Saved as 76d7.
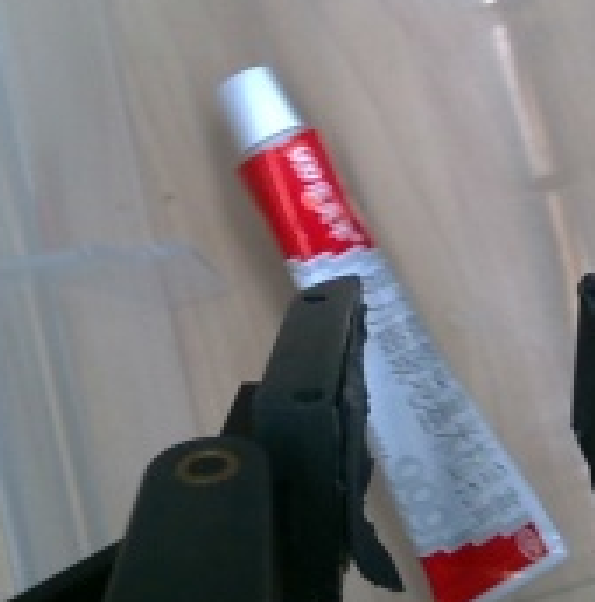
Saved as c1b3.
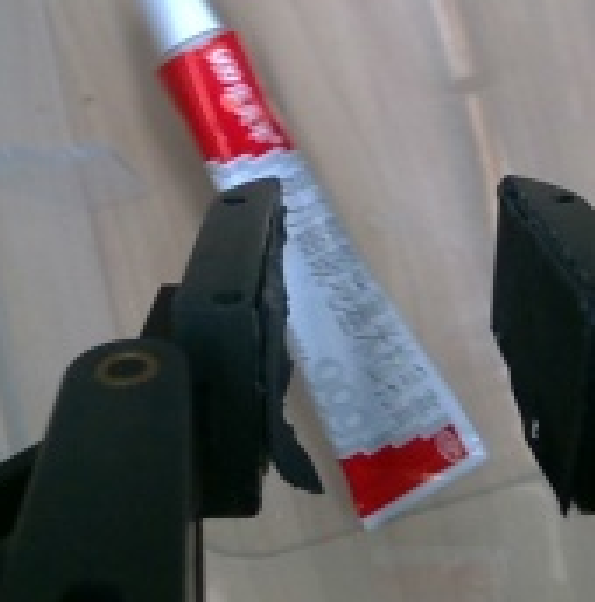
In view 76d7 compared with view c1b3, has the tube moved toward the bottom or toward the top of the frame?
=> Toward the bottom.
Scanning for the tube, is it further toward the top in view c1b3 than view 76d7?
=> Yes.
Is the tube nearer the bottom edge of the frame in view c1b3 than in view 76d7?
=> No.
